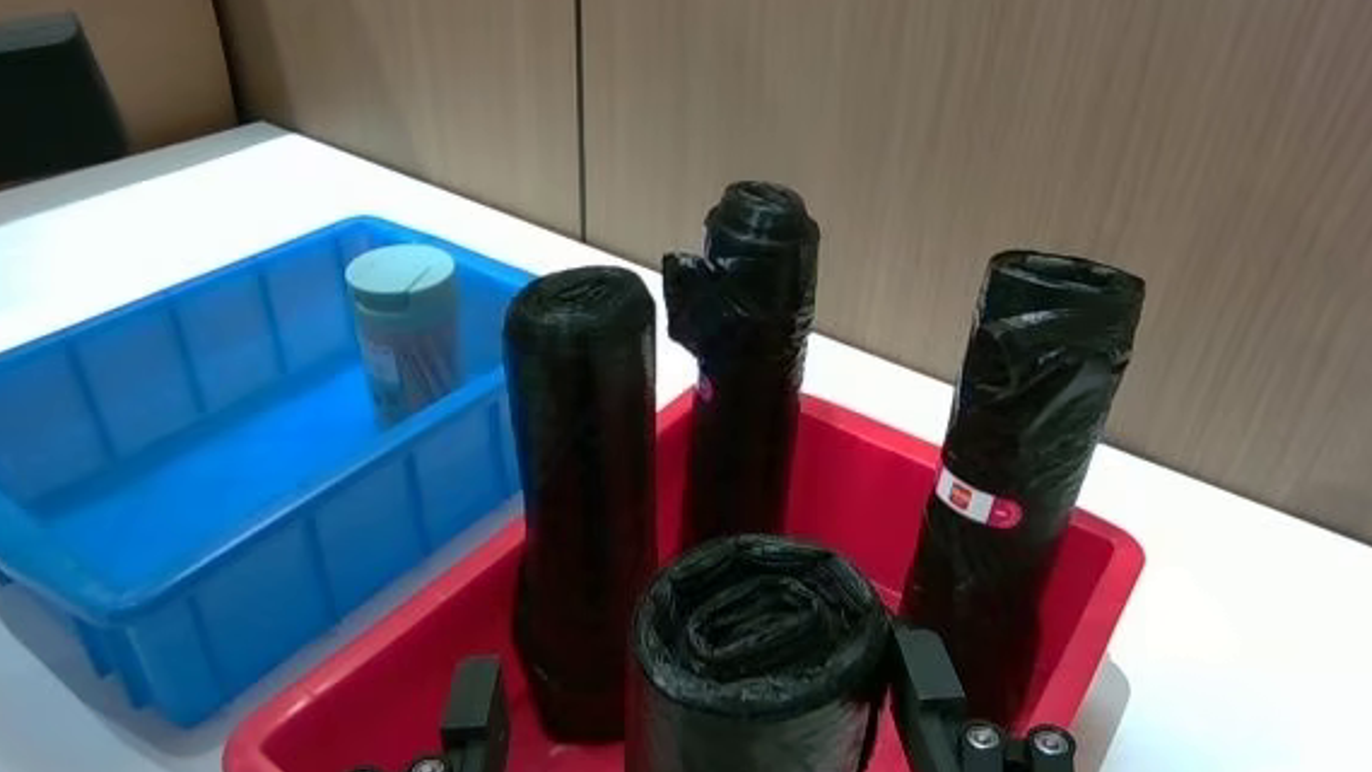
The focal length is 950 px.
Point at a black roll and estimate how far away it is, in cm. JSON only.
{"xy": [755, 691], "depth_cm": 15.1}
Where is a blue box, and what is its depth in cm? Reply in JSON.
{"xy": [104, 449], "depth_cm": 42.6}
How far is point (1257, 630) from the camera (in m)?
0.383
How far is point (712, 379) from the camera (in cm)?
34.3
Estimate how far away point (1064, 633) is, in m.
0.330
